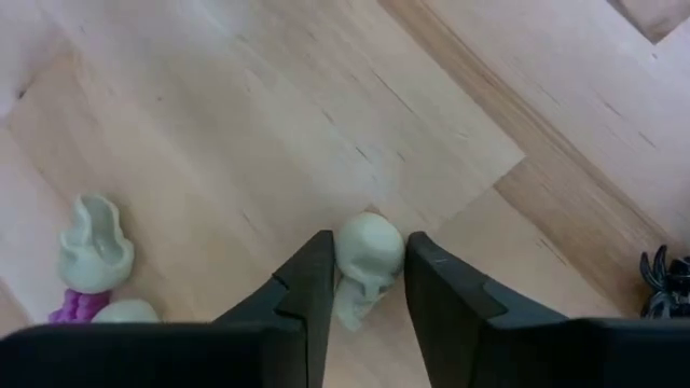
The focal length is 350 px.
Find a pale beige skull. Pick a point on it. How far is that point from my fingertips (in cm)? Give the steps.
Where the fingertips would meet: pixel (376, 254), depth ≈ 10.9 cm
Pale beige skull: pixel (367, 264), depth ≈ 10.5 cm
Forward = object depth - fingertip depth = 10.5 - 10.9 = -0.4 cm
Right of the fingertips ≈ -0.3 cm
Down from the fingertips ≈ 0.2 cm
Distance = √(forward² + right² + down²) = √((-0.4)² + (-0.3)² + 0.2²) = 0.5 cm
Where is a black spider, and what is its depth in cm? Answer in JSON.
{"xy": [663, 282], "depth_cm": 9.5}
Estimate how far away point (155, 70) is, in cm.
12.5
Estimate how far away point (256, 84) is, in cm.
11.8
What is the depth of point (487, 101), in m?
0.104
